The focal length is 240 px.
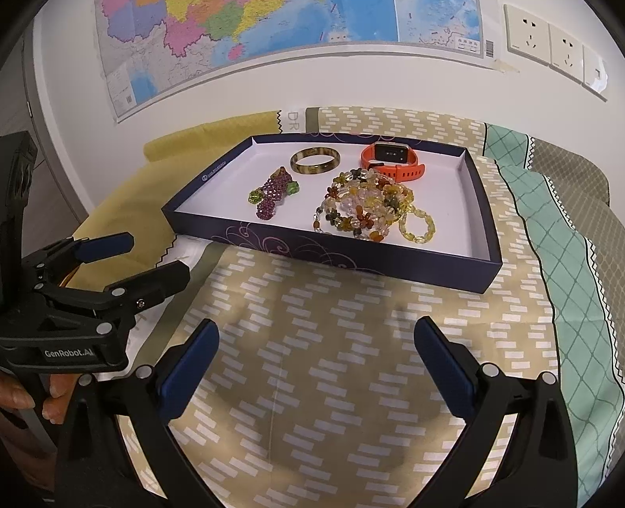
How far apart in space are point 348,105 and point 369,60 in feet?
0.289

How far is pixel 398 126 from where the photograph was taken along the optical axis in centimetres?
31.7

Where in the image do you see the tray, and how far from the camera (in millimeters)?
[477,250], 154 millimeters

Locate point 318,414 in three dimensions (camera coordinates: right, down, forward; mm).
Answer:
(3, 83, 106)

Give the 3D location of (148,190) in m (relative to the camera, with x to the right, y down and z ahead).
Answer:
(-0.284, -0.109, 0.339)

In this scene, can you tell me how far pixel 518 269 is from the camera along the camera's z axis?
0.459ft

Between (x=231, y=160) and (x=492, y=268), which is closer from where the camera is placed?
(x=492, y=268)

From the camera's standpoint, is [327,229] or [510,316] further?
[327,229]

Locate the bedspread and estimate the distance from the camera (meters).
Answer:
(313,333), 0.140 meters

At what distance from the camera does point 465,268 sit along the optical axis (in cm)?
12.7

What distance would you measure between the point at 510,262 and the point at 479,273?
0.061 m

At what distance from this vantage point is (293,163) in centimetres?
27.2

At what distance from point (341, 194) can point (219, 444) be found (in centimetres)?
20.9

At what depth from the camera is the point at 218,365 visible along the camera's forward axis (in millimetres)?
131

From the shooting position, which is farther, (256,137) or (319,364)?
(256,137)

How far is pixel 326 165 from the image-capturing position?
0.859ft

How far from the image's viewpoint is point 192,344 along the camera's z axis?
0.085 m

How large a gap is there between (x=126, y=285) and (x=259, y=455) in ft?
0.356

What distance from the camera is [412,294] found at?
0.146 meters
